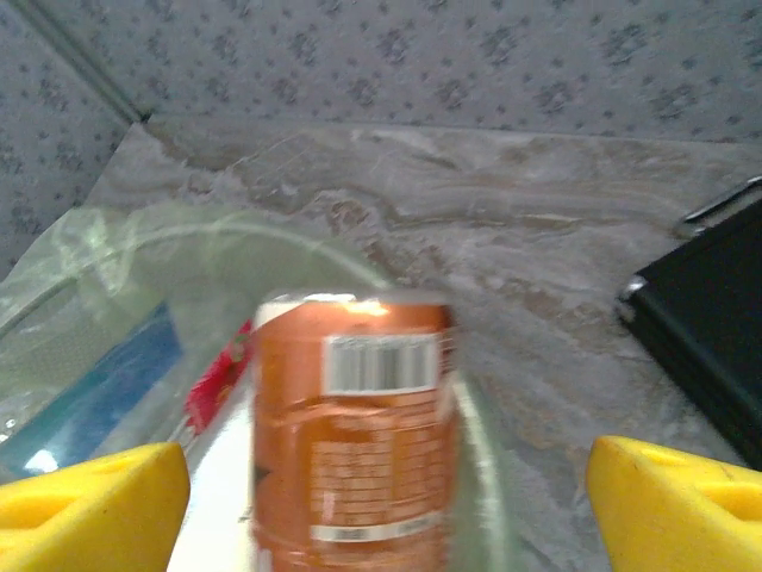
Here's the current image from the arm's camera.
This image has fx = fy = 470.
**How far ahead of the fingertips, in the direction they point, is the white label near (x=382, y=529)?**
1.1 cm

**How far ahead of the fingertips, in the direction they point, is the orange bottle?**
2.3 cm

**how much do i slide the jaws over and up or down so they're lined up on the white label near (x=382, y=529)**
left: 0.1 cm; down: 3.4 cm

**I need to line up with the orange bottle. How far sideways?**
left: 0.8 cm

